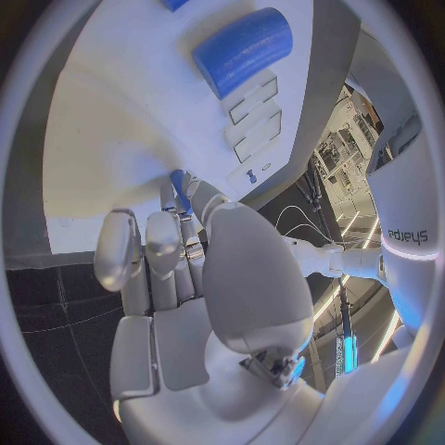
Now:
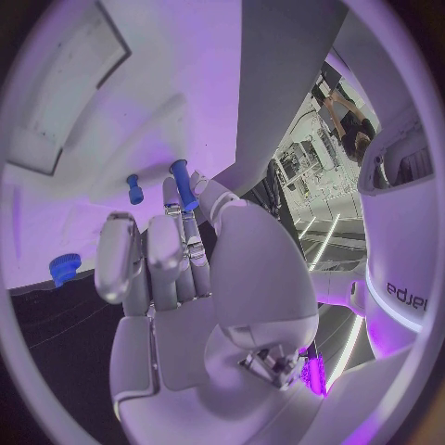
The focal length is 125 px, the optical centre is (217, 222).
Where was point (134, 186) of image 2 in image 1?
[250, 175]
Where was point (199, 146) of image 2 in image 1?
[275, 155]
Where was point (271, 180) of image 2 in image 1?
[311, 173]
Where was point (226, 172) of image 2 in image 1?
[282, 169]
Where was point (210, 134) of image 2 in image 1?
[280, 149]
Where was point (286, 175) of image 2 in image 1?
[327, 167]
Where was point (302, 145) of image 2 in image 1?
[340, 133]
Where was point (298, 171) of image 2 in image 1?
[339, 162]
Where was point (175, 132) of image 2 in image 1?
[269, 150]
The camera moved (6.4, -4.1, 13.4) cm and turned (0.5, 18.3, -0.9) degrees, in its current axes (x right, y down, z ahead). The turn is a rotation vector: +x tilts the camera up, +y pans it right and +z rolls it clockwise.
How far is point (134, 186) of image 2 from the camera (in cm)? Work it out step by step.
Match in image 1: (250, 175)
Lens distortion: too large to triangulate
Depth: about 9.6 cm
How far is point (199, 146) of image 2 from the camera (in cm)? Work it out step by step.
Match in image 1: (275, 155)
Lens distortion: too large to triangulate
Depth: about 13.2 cm
